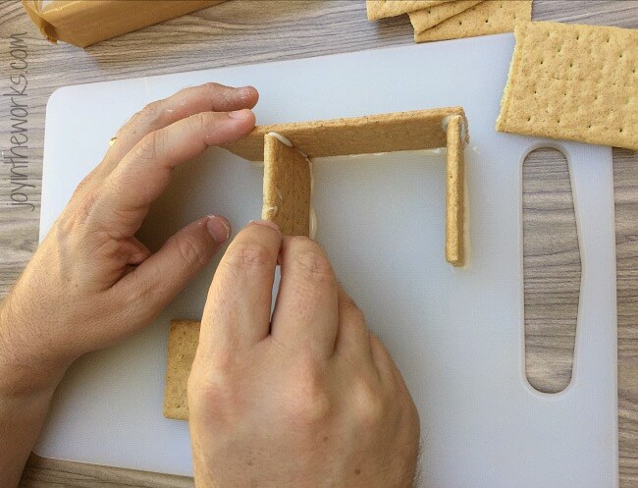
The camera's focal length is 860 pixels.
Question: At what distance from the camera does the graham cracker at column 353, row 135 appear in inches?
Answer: 16.9

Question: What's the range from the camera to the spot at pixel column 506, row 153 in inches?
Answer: 17.7

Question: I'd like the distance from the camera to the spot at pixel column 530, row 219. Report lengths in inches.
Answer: 17.6

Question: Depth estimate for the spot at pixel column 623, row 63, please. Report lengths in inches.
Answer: 17.0

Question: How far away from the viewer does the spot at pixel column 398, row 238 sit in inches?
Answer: 18.2

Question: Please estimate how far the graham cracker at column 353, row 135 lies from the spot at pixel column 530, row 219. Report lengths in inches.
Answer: 4.0

